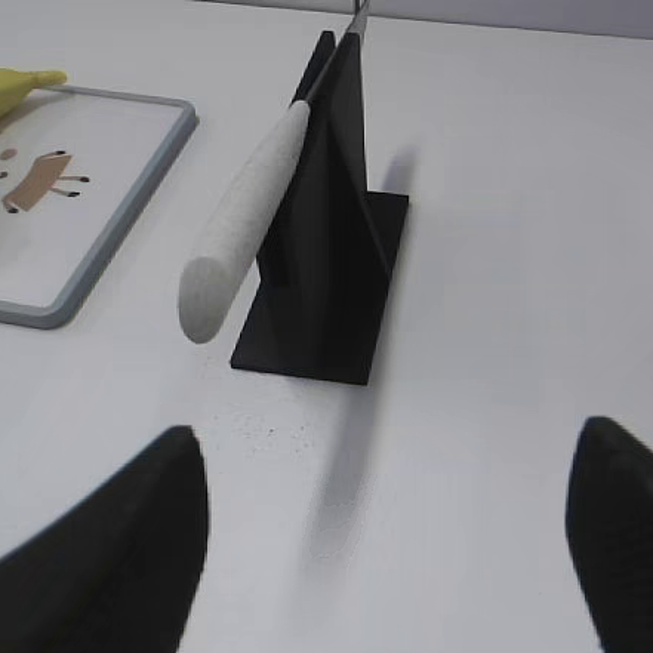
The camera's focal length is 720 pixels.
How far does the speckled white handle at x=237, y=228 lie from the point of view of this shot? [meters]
0.268 m
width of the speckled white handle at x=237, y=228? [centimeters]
2.1 cm
